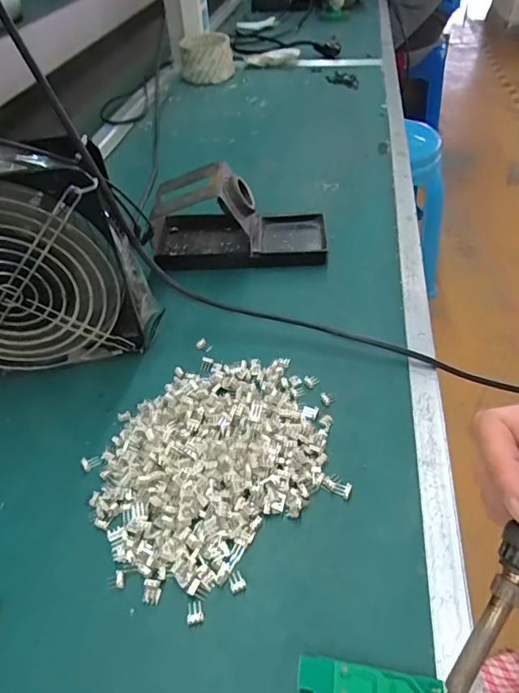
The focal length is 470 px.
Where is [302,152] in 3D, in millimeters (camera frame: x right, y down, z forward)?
(57, -253, 619)

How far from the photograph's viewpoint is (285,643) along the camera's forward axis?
225 mm

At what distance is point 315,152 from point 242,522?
50.5cm

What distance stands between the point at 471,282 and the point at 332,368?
152.7 centimetres

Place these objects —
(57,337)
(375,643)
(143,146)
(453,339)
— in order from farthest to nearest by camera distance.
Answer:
(453,339)
(143,146)
(57,337)
(375,643)

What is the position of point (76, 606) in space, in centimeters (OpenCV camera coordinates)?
(-9.3, 13.2, 24.1)

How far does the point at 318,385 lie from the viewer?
1.108 feet

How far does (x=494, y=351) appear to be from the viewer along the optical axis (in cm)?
159.8

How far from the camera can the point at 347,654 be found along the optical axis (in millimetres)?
220

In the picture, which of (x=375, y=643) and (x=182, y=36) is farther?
(x=182, y=36)

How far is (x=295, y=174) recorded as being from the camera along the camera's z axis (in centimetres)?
57.2

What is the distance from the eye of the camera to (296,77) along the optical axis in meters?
0.83

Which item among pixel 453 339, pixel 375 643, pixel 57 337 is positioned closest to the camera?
pixel 375 643

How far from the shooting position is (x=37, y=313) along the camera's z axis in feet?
1.06

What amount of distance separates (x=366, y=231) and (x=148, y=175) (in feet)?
0.93

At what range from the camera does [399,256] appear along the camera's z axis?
43.3 centimetres

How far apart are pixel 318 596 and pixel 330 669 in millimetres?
35

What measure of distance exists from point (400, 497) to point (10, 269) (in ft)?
0.90

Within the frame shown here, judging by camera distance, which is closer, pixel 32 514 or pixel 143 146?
pixel 32 514

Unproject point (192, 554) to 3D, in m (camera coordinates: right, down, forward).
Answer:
(-0.035, 0.109, 0.250)

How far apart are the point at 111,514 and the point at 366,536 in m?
0.14

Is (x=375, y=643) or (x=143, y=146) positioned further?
(x=143, y=146)

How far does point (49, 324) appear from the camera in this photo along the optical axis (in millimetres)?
331
